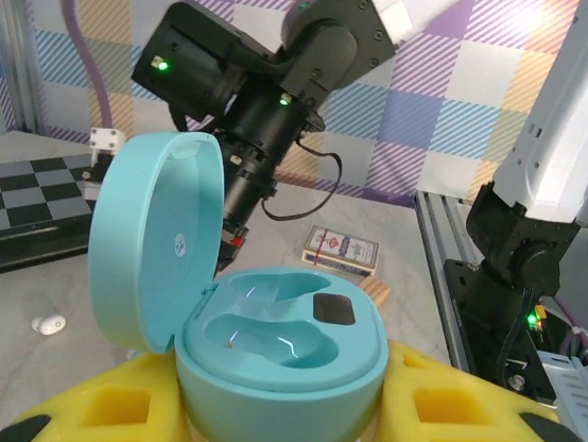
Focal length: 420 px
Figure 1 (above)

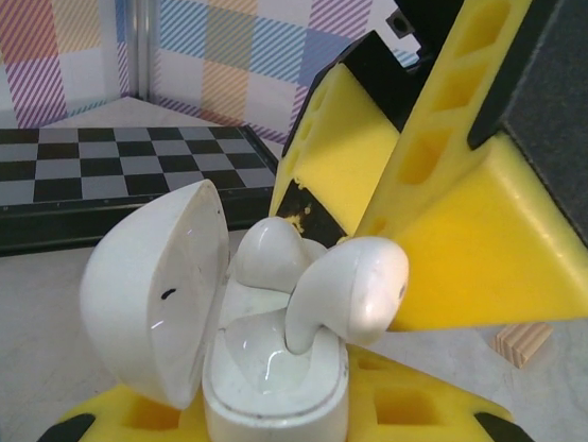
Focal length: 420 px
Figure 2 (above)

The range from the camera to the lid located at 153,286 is 0.05 metres.
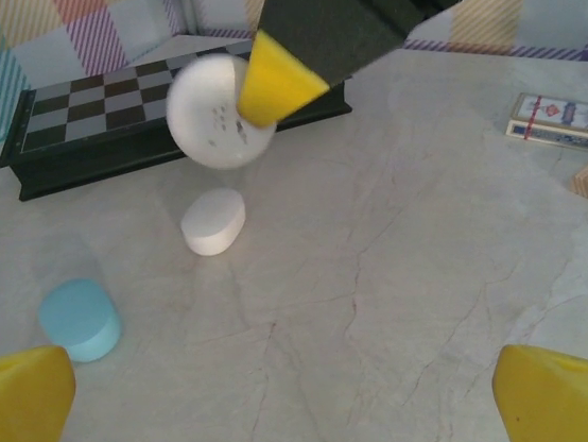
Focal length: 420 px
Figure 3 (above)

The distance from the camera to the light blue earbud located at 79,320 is 0.25 metres.
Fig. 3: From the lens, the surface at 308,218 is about 0.34 metres away.
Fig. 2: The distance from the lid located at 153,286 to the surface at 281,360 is 0.02 metres.
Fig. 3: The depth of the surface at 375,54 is 0.16 metres.
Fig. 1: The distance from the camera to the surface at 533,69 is 0.63 metres.
